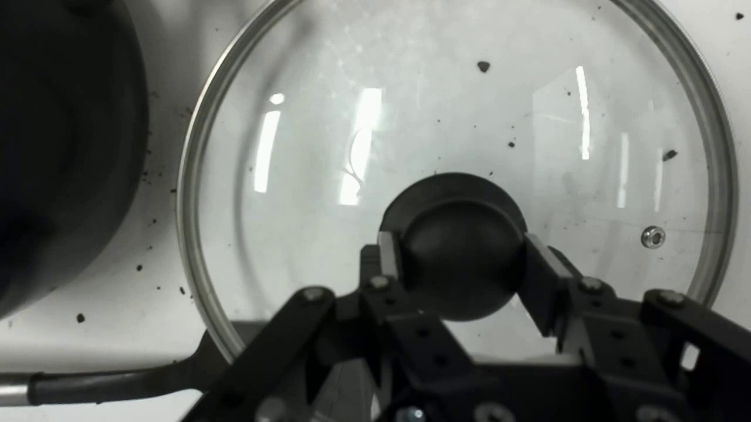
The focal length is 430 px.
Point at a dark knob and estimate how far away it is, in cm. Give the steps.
Pixel: (462, 258)
Edge pixels: (431, 177), (492, 313)
Span in pixels = √((492 - 431)² + (313 - 177)²) = 149 px
Physical span ≈ 5.8 cm
Distance = focal length · physical span / span in pixels = 430 · 5.8 / 149 = 16.7 cm
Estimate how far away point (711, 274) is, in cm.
20.1
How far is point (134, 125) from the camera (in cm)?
21.8
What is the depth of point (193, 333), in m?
0.269
